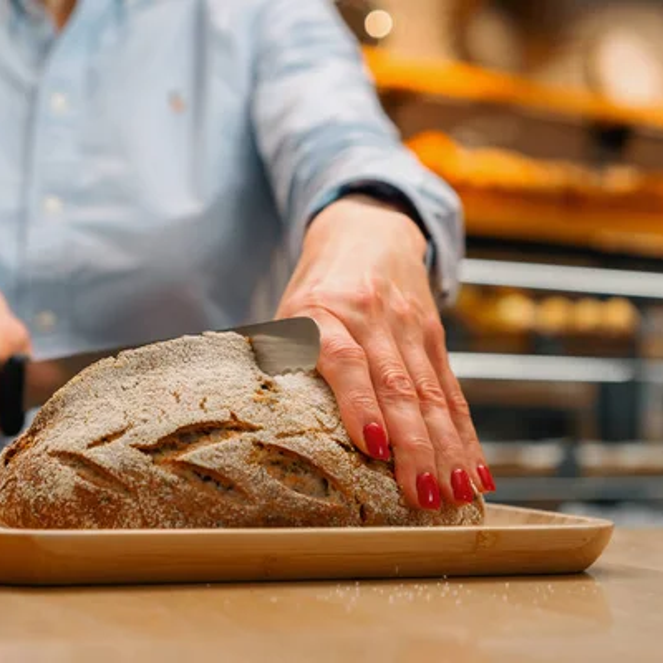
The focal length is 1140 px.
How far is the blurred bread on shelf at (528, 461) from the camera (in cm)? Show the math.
Edge pixels: (485, 456), (565, 456)
Physical span: about 25.7 cm
Apparent span = 565 - 485 = 80 px
Depth = focal length * physical span / apparent span = 1140 * 25.7 / 80 = 366.2 cm
